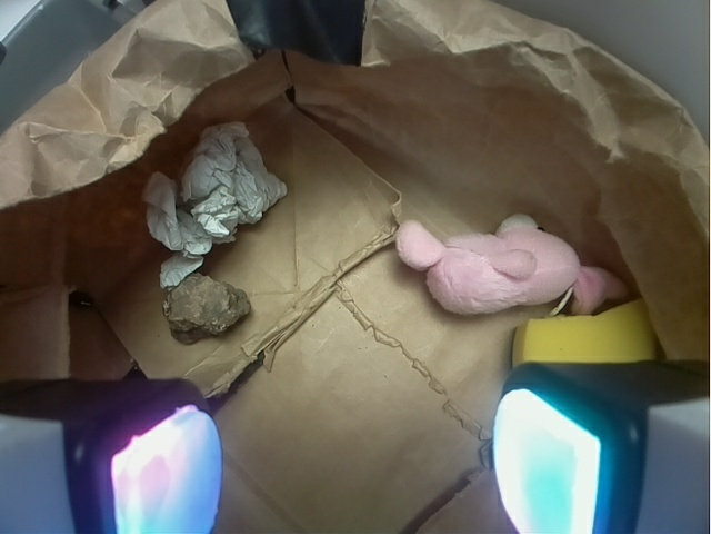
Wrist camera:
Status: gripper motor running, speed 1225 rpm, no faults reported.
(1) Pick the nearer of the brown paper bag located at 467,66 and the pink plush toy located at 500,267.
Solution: The brown paper bag.
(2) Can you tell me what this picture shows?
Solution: A gripper with glowing fingertips looks down into a brown paper-lined container holding a pink plush toy, a wad of crumpled paper, a brown rock-like lump and a yellow object.
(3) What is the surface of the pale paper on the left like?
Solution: crumpled and wrinkled
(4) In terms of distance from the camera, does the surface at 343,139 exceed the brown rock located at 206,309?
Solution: Yes.
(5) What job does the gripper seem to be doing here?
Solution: picking items out of a bin
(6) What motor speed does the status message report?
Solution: 1225 rpm
